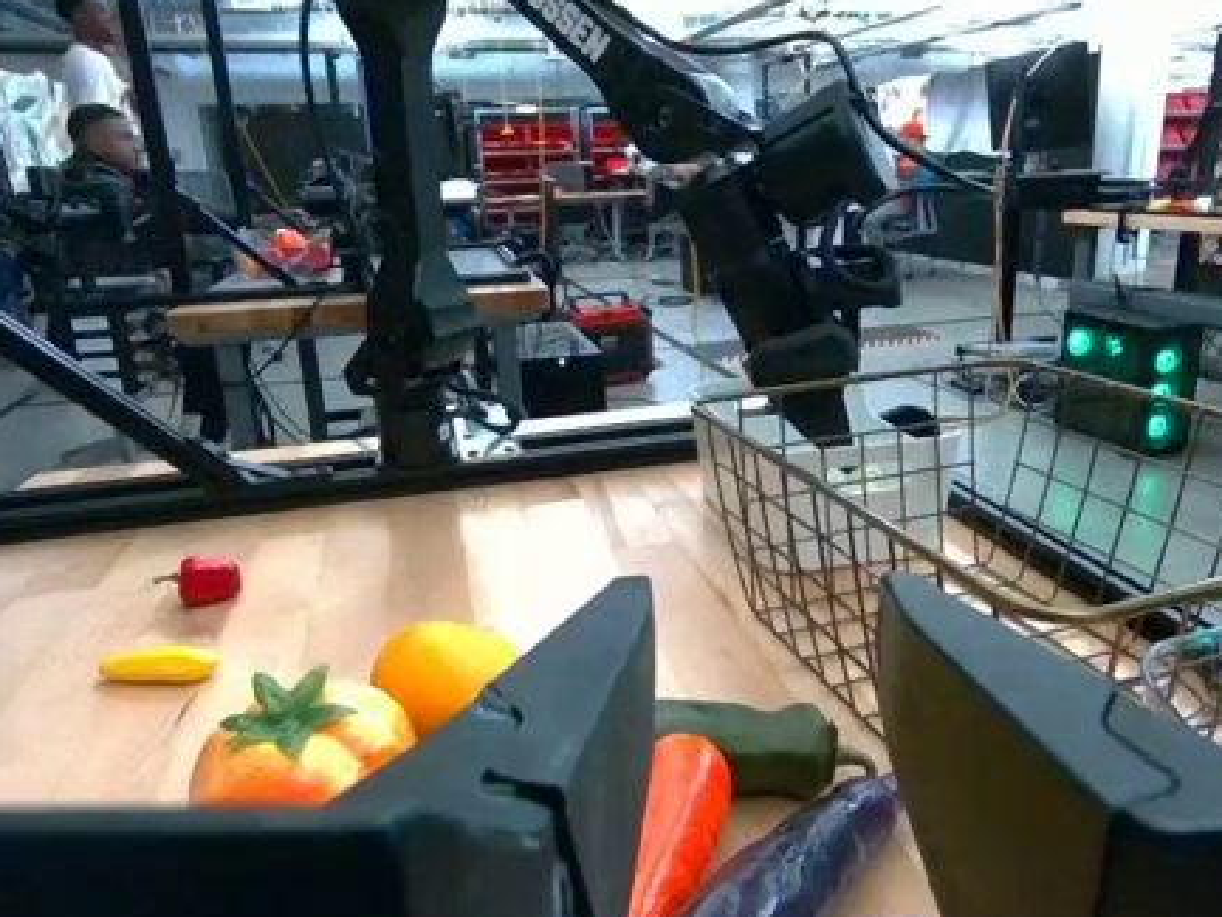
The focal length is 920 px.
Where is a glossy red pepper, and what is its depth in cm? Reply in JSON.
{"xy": [207, 574], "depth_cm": 62.3}
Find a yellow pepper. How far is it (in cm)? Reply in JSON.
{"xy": [176, 661], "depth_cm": 52.5}
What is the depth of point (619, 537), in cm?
72.2
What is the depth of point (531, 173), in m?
4.831
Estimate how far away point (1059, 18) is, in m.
4.335
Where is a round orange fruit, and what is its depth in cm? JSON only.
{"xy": [438, 661], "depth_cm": 40.3}
